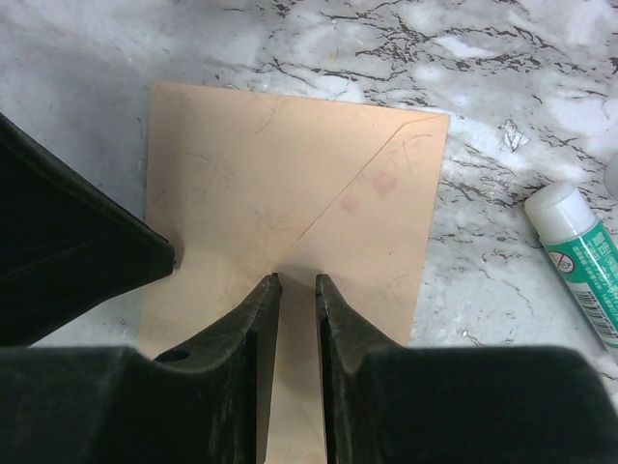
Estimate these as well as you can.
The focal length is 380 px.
How far away does the surface at (334, 133) sit from the point where this was shot? Spell it out. fourteen centimetres
distance from camera to the surface at (533, 244)? Spell it out. fifteen centimetres
How far is the surface at (334, 133) away from the surface at (131, 232)? Spell it out. eight centimetres
From the surface at (514, 133), how far is the surface at (86, 362)? Spell it out. fifteen centimetres
What's the z-distance of the surface at (514, 133) from the camera? Spell it out. fourteen centimetres
